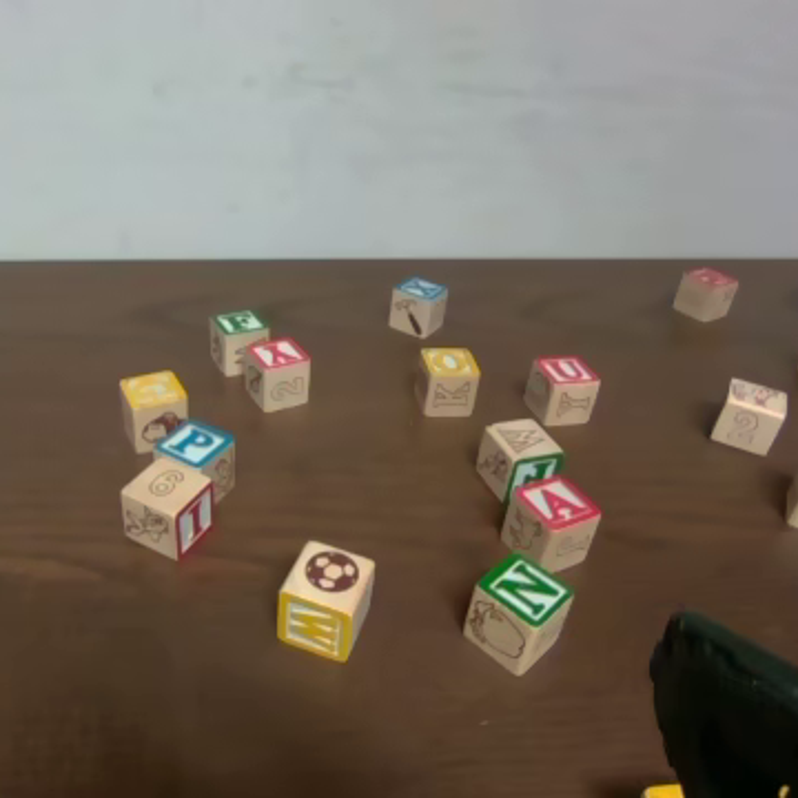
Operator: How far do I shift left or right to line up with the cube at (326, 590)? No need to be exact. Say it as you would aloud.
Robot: right by one centimetre
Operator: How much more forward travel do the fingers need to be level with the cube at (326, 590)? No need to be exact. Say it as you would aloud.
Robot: fourteen centimetres
